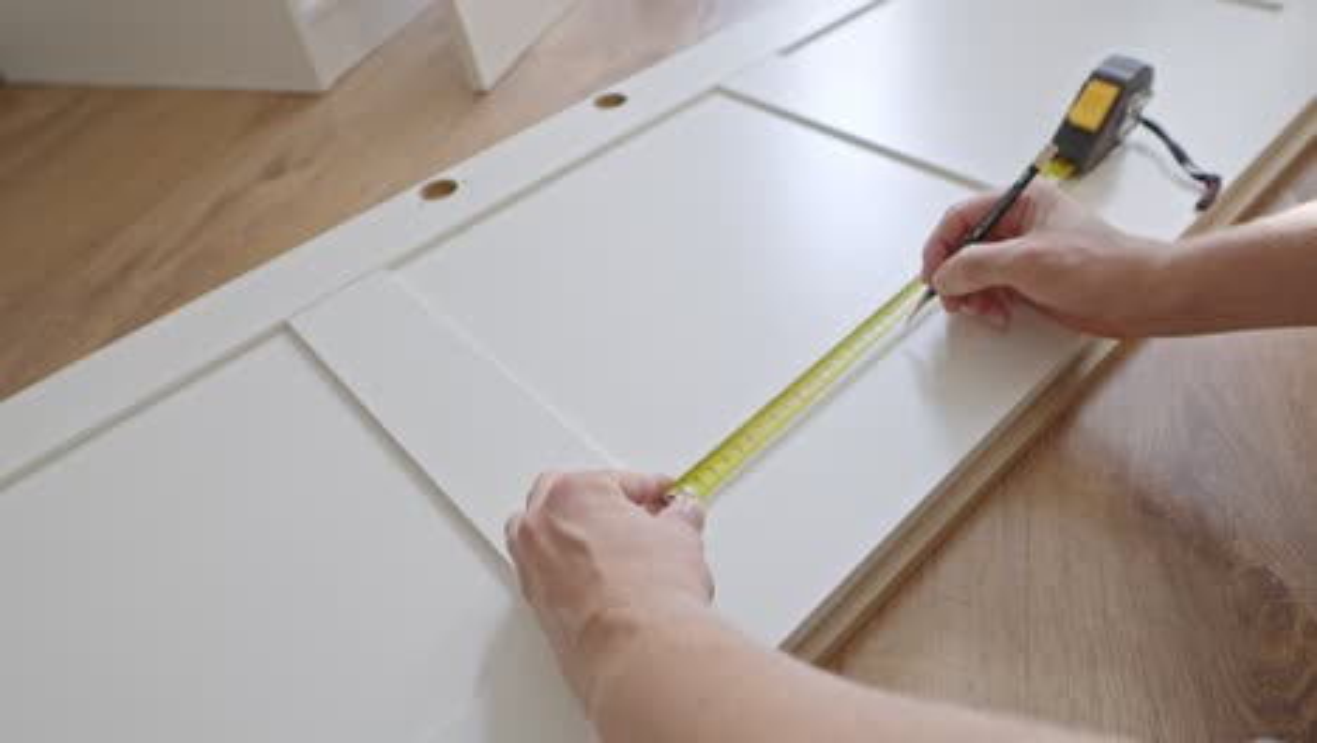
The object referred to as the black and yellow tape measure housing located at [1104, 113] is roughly 80 mm long.
